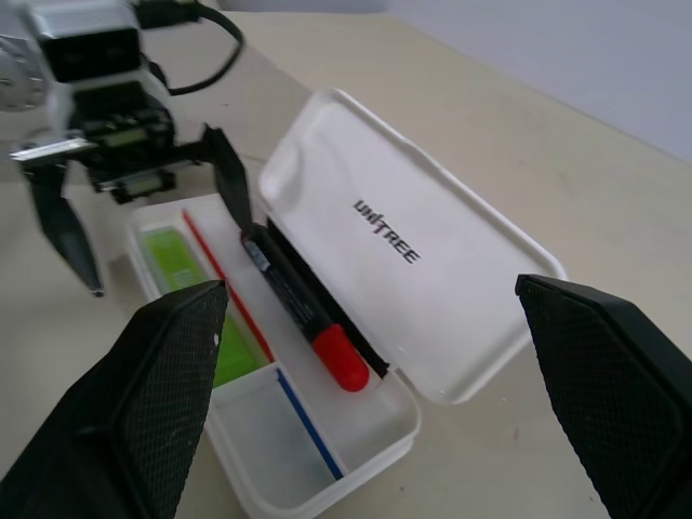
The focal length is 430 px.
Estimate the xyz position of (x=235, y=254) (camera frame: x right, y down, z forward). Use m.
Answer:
(-0.061, -0.003, 0.247)

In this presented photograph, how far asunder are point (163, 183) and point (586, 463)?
9.62 inches

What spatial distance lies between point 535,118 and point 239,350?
47.3 centimetres

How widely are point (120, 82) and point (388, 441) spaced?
21.2 centimetres

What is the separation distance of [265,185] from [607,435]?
0.749ft

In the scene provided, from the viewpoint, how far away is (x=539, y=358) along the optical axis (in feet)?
0.300

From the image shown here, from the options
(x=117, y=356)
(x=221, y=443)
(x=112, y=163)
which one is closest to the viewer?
(x=117, y=356)

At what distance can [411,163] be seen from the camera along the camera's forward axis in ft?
0.668

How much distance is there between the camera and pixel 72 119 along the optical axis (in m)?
0.201

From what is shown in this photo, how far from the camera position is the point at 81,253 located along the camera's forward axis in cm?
19.2

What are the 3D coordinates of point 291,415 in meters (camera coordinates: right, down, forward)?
(-0.021, 0.068, 0.184)

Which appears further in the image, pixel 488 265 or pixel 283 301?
pixel 283 301

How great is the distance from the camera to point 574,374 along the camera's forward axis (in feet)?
0.250

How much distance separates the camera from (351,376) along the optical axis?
19.3 centimetres

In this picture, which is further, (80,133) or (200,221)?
(200,221)

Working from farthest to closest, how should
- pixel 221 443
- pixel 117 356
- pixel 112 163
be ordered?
pixel 112 163 → pixel 221 443 → pixel 117 356

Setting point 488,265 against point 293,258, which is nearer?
point 488,265

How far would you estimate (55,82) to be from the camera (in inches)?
7.65

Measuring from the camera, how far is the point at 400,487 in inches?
6.66

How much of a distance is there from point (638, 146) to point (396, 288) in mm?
468

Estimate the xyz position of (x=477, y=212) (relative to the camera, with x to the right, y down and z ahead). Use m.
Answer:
(0.058, -0.020, 0.180)

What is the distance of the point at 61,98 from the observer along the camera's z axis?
0.653 ft

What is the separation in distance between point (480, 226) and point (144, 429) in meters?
0.152
